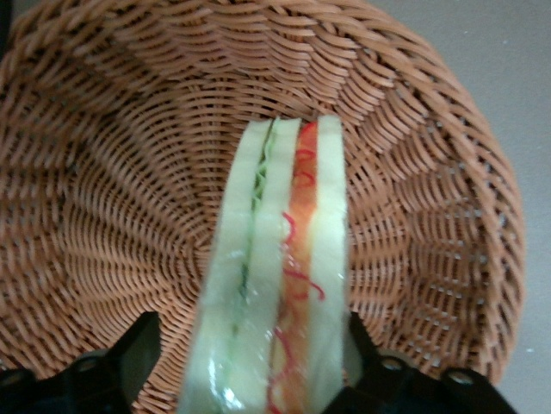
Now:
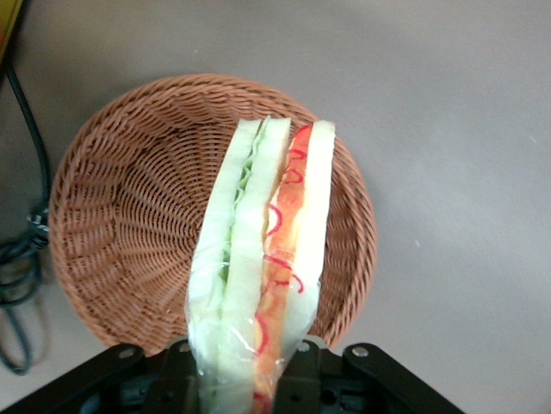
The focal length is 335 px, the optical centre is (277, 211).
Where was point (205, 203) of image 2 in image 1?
[218, 209]
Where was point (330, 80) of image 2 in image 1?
[483, 57]
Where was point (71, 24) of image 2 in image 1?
out of view
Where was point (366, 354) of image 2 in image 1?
on the gripper
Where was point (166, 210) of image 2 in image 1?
[152, 203]
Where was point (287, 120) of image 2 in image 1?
moved
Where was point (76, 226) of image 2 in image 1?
out of view
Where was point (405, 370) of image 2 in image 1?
on the gripper
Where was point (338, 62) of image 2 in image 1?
[510, 28]
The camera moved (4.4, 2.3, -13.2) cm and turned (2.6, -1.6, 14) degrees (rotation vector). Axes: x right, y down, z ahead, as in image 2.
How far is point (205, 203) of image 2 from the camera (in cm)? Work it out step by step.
In image 1: (218, 209)
Lens distortion: small
Without the rotation = (218, 209) rotated by (-2.6, 1.6, -14) degrees = (231, 237)
Parallax in y = 237 - 203 = 34 px
Pixels from centre = 237 - 211 = 26 px
Depth = (focal length × move down - pixels from centre × move ahead) / parallax = (335 × 2.3 - 26 × (-13.2)) / 34 = (770.5 - (-343.2)) / 34 = 1113.7 / 34 = 32.8 cm
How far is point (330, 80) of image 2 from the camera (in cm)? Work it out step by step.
In image 1: (483, 57)
Lens distortion: small
Without the rotation = (483, 57) rotated by (-2.6, 1.6, -14) degrees = (450, 27)
Parallax in x = 450 - 330 = 120 px
Pixels from centre = 450 - 277 = 173 px
Depth = (focal length × move right - pixels from centre × move ahead) / parallax = (335 × 4.4 - 173 × (-13.2)) / 120 = (1474 - (-2283.6)) / 120 = 3757.6 / 120 = 31.3 cm
